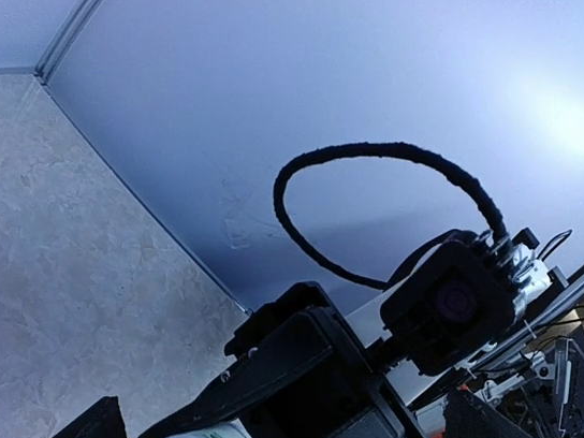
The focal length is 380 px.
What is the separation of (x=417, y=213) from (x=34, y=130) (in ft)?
2.086

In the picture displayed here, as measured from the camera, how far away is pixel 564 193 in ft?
1.816

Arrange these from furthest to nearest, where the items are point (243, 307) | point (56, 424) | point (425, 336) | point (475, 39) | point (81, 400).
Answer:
point (243, 307)
point (475, 39)
point (81, 400)
point (56, 424)
point (425, 336)

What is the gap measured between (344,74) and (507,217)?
367mm

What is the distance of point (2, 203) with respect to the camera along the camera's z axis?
365 mm

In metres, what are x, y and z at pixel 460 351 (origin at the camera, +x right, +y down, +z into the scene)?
(0.055, 0.043, 0.111)

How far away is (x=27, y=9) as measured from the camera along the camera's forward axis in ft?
1.519

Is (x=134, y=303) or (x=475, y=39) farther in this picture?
(x=475, y=39)

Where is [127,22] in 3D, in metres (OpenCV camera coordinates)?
(-0.301, -0.368, 0.593)

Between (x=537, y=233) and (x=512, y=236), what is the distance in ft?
0.169

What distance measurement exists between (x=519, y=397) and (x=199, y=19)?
13.652ft

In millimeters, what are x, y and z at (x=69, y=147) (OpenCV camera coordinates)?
(-359, -118, 535)

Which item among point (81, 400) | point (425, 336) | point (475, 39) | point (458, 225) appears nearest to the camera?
point (425, 336)

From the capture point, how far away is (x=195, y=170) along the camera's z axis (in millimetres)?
656

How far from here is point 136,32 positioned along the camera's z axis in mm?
597

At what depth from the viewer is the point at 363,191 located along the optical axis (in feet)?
2.028

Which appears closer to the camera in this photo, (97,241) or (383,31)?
(97,241)

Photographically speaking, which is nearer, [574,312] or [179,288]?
[179,288]

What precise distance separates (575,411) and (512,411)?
2.337 feet

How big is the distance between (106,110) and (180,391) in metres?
0.531

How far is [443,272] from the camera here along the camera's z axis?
11.2cm

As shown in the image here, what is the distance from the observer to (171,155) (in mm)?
655

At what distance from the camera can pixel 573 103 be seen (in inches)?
19.92
